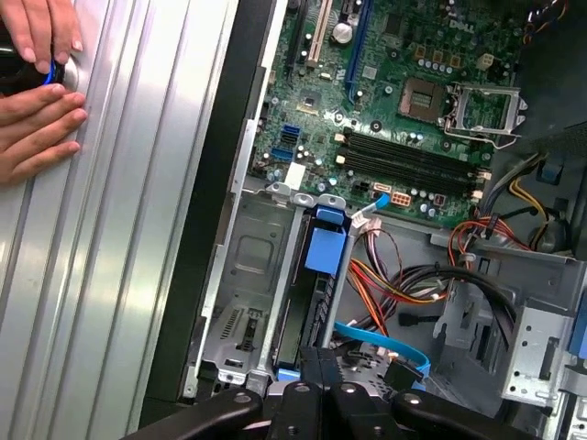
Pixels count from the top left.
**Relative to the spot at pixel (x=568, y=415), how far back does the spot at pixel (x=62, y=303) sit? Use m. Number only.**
0.15

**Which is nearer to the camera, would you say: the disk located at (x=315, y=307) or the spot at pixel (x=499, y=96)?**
disk located at (x=315, y=307)

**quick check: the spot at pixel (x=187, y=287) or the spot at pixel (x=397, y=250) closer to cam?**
spot at pixel (x=187, y=287)

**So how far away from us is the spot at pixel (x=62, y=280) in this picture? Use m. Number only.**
0.38

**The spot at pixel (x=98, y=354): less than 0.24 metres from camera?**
No

